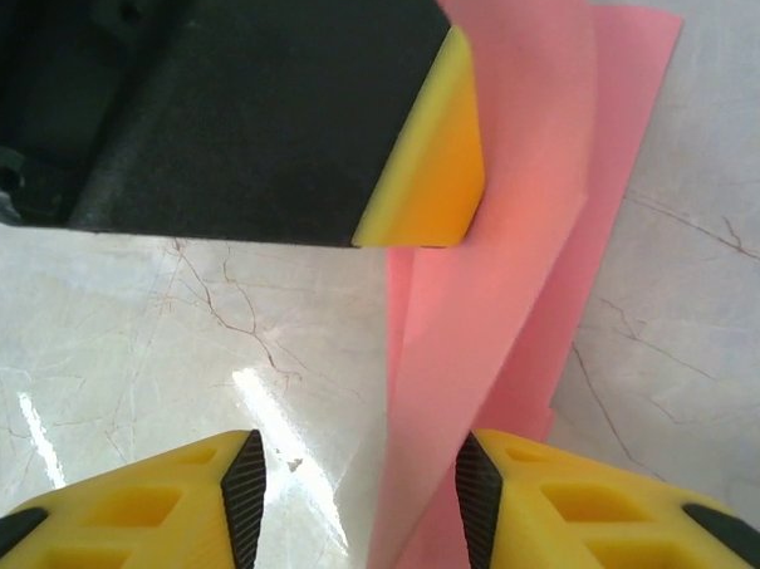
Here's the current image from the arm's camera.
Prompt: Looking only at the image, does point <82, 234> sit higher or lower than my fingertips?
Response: higher

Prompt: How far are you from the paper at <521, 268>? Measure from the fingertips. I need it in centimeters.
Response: about 4.9 cm

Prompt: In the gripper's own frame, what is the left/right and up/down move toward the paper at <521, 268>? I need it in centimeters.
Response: 3.3 cm right and 2.9 cm up

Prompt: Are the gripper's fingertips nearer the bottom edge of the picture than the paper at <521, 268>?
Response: yes

